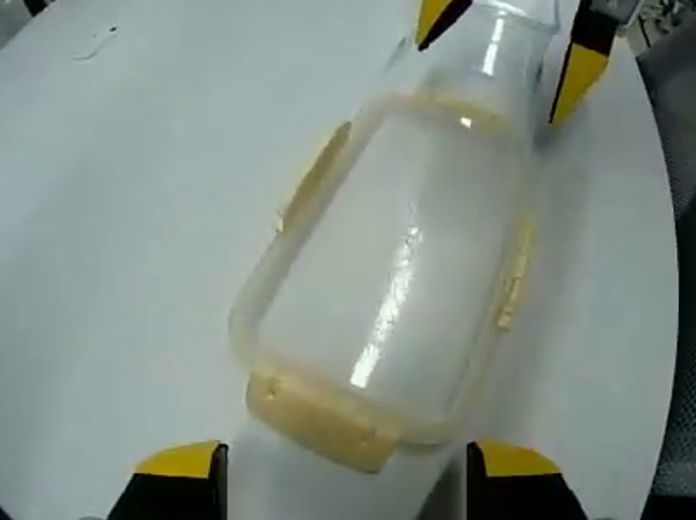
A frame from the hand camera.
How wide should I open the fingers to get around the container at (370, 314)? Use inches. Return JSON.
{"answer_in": 4.8}
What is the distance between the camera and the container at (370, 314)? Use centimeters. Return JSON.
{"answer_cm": 16.1}
